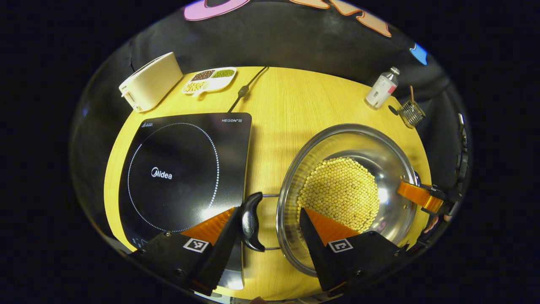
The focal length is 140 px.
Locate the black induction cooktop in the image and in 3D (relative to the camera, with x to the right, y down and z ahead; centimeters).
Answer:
[181, 164], at (-12.5, 1.7, 15.8)

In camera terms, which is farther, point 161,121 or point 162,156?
point 161,121

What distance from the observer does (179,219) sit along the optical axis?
0.125 metres

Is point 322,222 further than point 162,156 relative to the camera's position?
No

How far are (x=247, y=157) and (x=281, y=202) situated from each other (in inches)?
3.03

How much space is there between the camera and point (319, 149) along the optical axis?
179 mm

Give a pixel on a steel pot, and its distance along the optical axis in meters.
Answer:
(354, 169), 0.207 meters

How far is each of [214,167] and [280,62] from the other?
43.7cm

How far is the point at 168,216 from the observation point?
12.3 centimetres

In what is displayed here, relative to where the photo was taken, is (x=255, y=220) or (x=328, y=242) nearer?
(x=328, y=242)

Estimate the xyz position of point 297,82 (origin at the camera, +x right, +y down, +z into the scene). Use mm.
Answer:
(75, -233, 328)

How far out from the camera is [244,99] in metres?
0.286

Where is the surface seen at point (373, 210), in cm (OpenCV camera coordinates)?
(18.8, 11.8, 17.3)

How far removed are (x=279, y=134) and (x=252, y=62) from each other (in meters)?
0.354

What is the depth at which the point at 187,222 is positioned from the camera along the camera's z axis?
12.5 centimetres

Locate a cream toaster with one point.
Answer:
(152,82)

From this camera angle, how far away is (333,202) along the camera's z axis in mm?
184

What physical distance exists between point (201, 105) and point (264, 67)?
25.3 cm

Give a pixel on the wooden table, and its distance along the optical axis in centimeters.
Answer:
[295, 105], 28.1 centimeters

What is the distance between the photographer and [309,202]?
7.28 inches

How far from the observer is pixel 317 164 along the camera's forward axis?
0.686 ft
